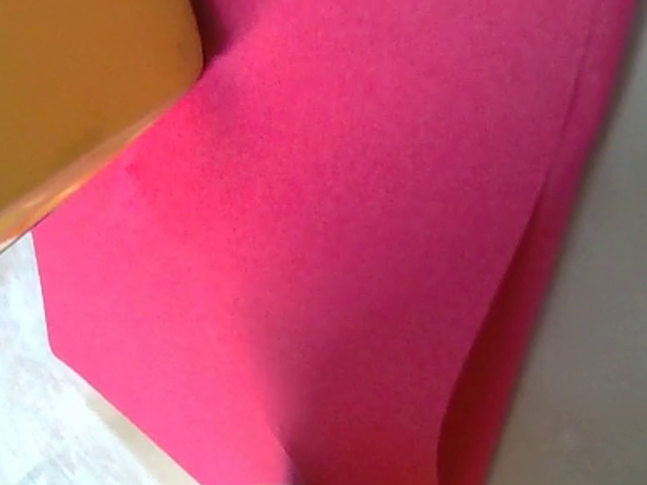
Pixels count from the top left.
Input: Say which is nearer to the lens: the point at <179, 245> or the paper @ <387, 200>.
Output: The paper @ <387, 200>
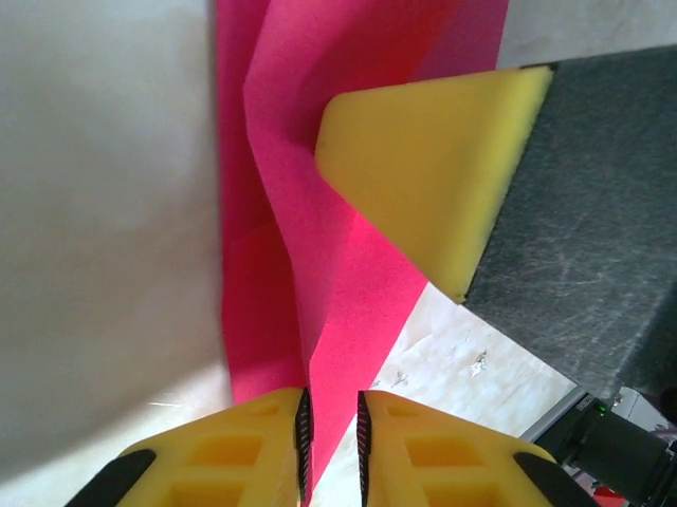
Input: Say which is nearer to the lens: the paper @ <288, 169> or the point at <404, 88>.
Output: The point at <404, 88>
